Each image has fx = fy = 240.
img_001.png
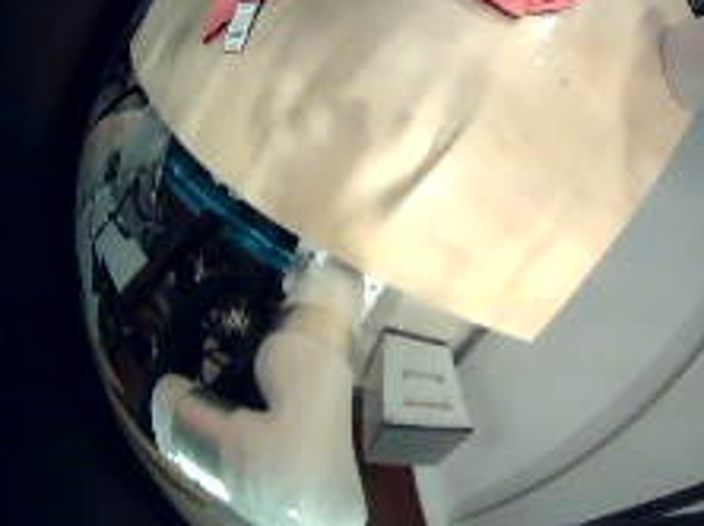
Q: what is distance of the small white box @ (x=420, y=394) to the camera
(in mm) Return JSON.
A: {"result_mm": 991}
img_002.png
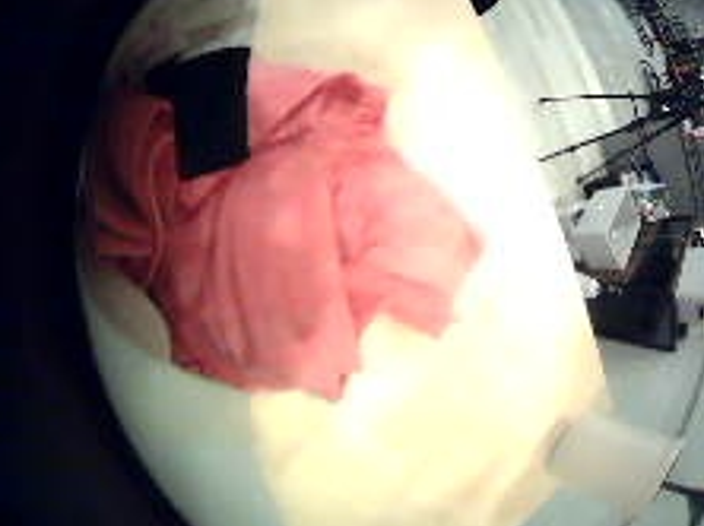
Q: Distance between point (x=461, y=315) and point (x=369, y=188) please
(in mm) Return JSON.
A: {"result_mm": 164}
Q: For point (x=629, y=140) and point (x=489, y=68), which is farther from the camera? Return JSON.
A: {"result": "point (x=629, y=140)"}
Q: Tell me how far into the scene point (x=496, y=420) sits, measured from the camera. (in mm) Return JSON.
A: {"result_mm": 263}
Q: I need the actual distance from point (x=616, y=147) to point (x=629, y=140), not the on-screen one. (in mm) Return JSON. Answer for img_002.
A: {"result_mm": 122}
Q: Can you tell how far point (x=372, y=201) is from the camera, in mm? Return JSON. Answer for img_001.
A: {"result_mm": 284}
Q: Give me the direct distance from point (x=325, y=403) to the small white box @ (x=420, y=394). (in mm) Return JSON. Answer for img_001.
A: {"result_mm": 971}
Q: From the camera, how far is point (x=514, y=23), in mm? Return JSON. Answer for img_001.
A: {"result_mm": 144}
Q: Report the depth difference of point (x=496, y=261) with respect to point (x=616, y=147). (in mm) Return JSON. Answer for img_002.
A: {"result_mm": -586}
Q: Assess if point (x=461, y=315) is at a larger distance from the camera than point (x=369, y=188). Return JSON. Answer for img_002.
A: {"result": true}
